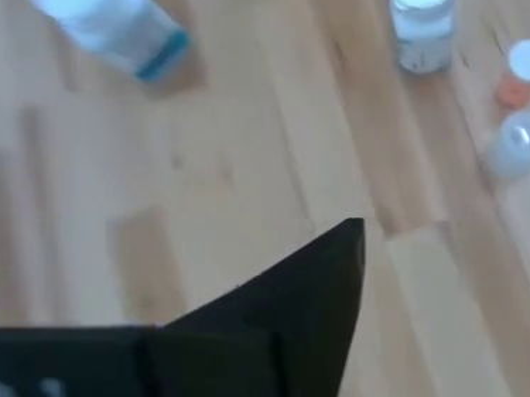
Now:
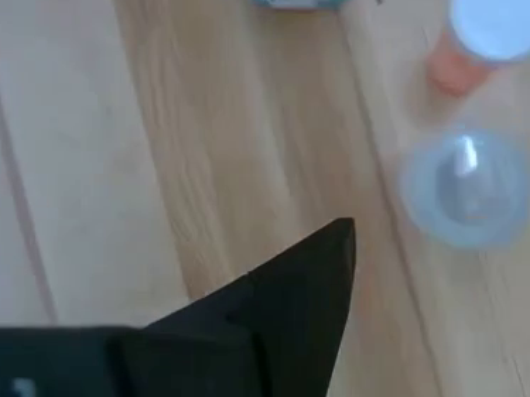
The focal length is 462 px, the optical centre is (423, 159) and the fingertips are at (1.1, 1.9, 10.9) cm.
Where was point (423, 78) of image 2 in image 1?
[494, 104]
